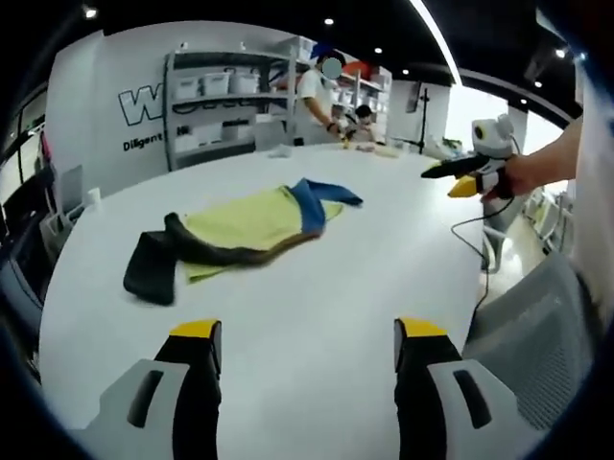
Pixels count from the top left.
is the garment @ x=244, y=225 more distant from the lens than pixel x=155, y=151
Answer in JSON. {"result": false}
Check if the shelving wall @ x=225, y=91 is closer to camera than the white table @ x=318, y=287. Answer in JSON. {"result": false}
Can you tell how far pixel x=347, y=99 is from the camera? I need it in centimetres. Answer in JSON. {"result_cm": 295}
What's the distance to pixel x=273, y=89 from the camera position? I need it in centimetres. Answer in JSON. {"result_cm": 216}
For pixel x=258, y=251 and pixel x=160, y=121, which is farther from the camera? Answer in JSON. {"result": "pixel x=160, y=121"}
What distance is pixel x=240, y=136 from the camera at? I need it in centimetres. Answer in JSON. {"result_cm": 212}
Depth reading at pixel x=265, y=69? I need it in centimetres. Answer in JSON. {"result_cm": 231}
